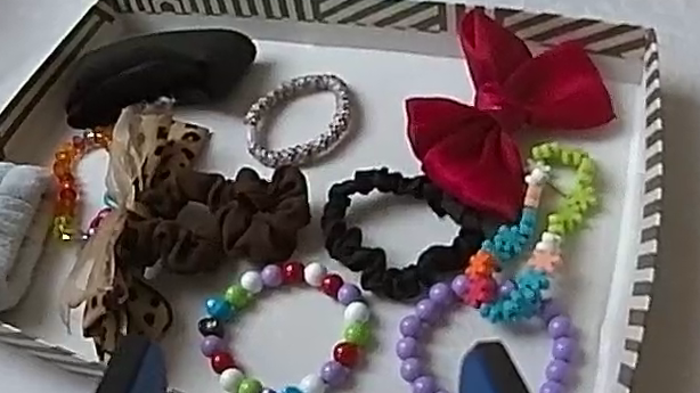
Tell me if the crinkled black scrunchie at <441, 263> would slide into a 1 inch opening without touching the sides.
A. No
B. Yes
A

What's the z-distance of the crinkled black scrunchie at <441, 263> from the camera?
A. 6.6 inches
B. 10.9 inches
B

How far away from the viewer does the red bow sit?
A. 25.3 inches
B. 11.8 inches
B

